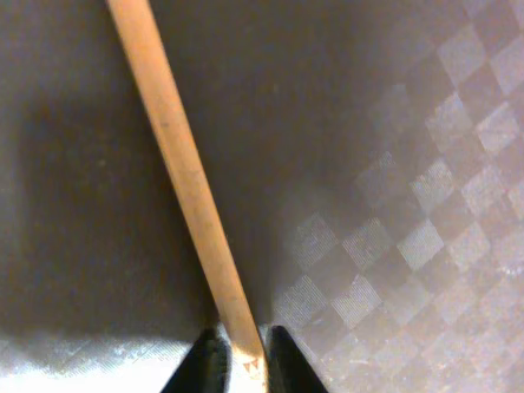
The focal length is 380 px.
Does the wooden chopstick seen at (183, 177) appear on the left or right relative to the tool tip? left
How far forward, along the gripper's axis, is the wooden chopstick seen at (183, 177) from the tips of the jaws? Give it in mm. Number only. 10
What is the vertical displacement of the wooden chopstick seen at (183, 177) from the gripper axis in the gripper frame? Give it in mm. 41 up
